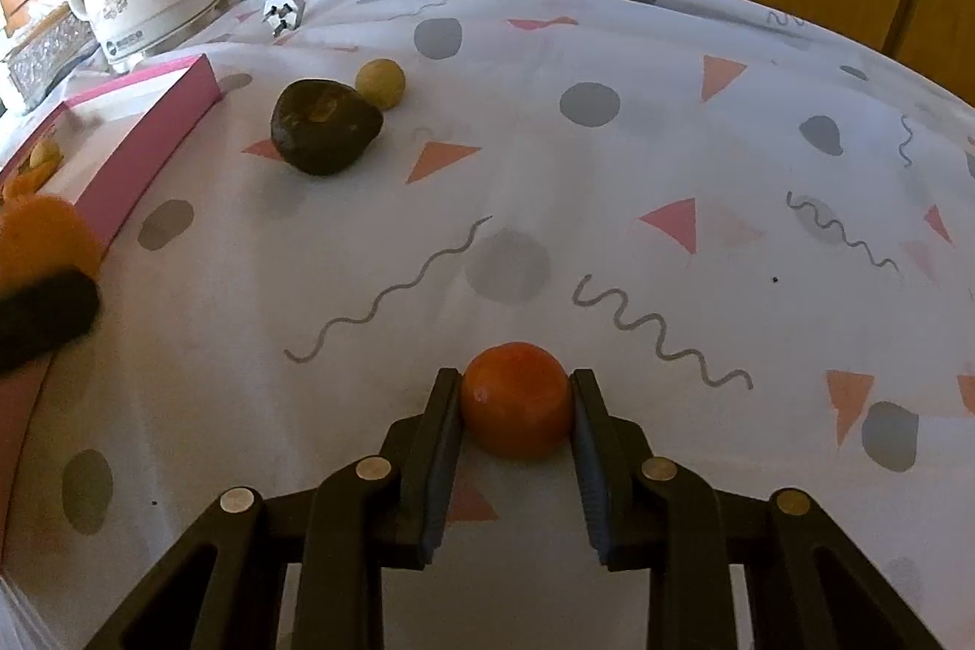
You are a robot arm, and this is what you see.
To push the small red-orange tomato-like fruit @ 517,400 away from the dark brown fruit @ 325,127, which side of the small red-orange tomato-like fruit @ 517,400 does my hand go on, right or left, from the camera's view?
Answer:
left
With x increasing toward the image's left edge, which of the small red-orange tomato-like fruit @ 517,400 or the dark brown fruit @ 325,127 has the smaller x?
Answer:
the small red-orange tomato-like fruit
With y measured upward from the image's bottom edge, which of the small tan round fruit @ 380,81 or the small red-orange tomato-like fruit @ 517,400 comes first when sorting by y descending?
Answer:
the small tan round fruit
